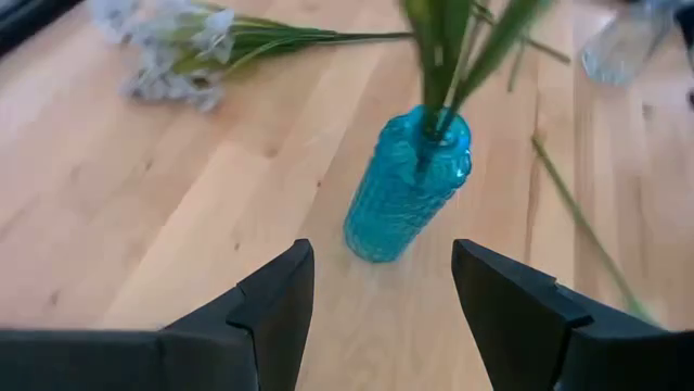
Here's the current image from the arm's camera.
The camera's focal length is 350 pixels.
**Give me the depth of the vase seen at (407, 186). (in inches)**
7.8 in

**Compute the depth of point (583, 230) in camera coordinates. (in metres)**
0.334 m

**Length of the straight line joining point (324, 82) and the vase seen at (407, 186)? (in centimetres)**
21.1 cm

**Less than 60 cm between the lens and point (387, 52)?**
yes

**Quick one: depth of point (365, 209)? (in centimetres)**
23.7 cm

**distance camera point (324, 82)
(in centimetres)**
36.4 cm

